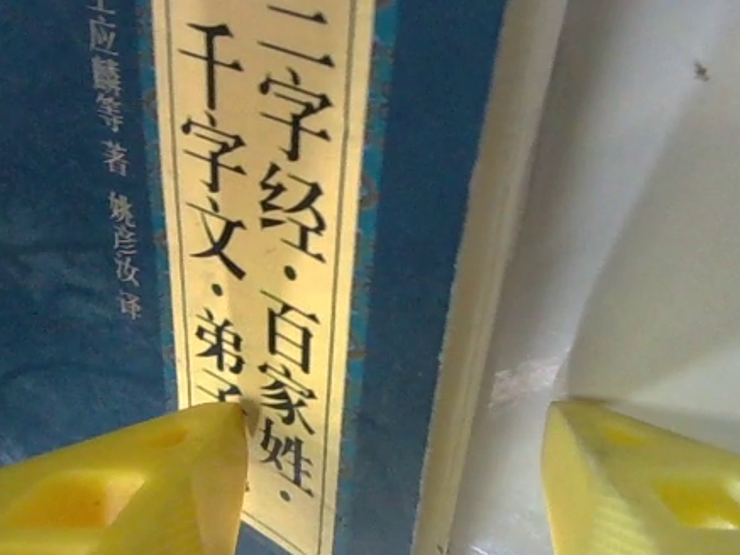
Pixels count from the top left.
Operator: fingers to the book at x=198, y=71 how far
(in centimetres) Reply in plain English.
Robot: Straight-line range from the fingertips to the book at x=198, y=71: 5.6 centimetres.
